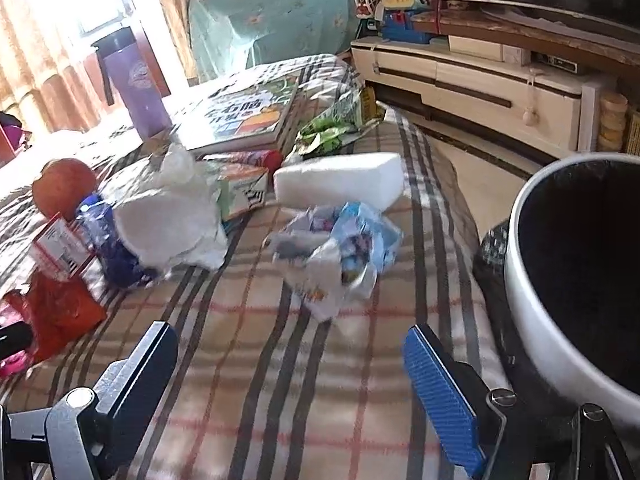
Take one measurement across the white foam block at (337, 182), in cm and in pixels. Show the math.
Actual span ≈ 8.7 cm
Edge pixels: (273, 182), (403, 182)
Apparent span = 403 − 273 = 130 px
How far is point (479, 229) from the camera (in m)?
0.86
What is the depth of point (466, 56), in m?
1.01
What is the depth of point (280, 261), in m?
0.18
